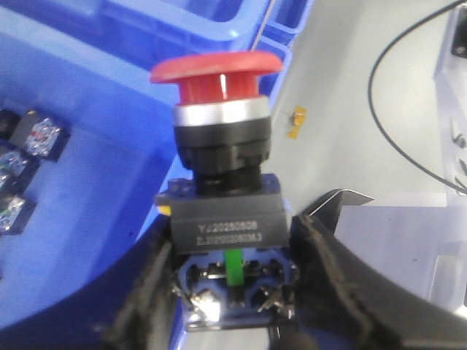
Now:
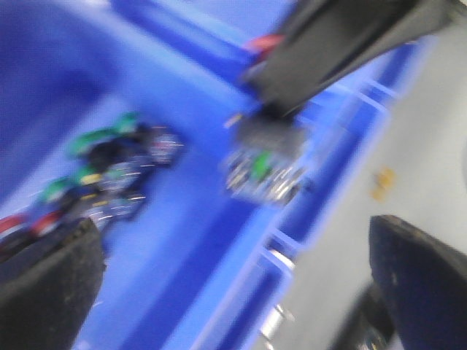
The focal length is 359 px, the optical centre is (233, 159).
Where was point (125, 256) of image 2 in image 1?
[21, 273]
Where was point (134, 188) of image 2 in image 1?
[12, 193]
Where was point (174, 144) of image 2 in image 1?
[54, 129]
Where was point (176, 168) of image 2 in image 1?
[65, 158]
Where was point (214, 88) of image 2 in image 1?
[75, 55]
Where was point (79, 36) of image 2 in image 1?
out of view
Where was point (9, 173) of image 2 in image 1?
out of view
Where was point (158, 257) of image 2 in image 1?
[63, 265]
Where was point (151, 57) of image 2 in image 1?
out of view
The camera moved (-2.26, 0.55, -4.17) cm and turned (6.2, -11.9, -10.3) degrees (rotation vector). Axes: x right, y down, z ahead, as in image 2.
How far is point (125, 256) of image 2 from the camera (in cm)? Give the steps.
Same point in image 1: (21, 273)
Lens distortion: small
Without the rotation = (21, 273) rotated by (-6.2, 11.9, 10.3) degrees = (88, 272)
Parallax in x = 88 - 125 = -37 px
Pixels from centre = 88 - 233 = -145 px
Depth = (focal length · move right - pixels from centre · move ahead) / parallax = (359 · (-2.26) - (-145) · (-4.17)) / (-37) = (-811.34 - 604.65) / (-37) = -1415.99 / (-37) = 38.3 cm
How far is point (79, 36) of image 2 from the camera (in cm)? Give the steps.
Same point in image 1: out of view, so can't triangulate
Depth ≈ 36.3 cm
